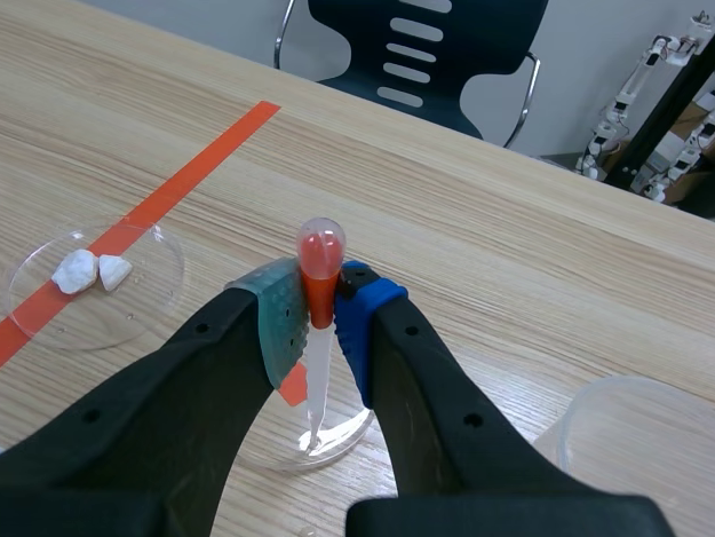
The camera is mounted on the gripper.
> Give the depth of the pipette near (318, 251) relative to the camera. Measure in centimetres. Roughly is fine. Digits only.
9
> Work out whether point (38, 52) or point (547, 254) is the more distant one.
point (38, 52)
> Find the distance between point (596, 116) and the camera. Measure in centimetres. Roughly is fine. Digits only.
154
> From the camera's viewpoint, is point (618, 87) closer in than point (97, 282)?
no
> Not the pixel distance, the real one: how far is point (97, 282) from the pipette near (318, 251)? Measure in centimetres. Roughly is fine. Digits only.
22
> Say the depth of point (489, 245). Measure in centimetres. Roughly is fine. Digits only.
33
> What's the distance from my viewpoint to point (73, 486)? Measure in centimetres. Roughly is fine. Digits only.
5
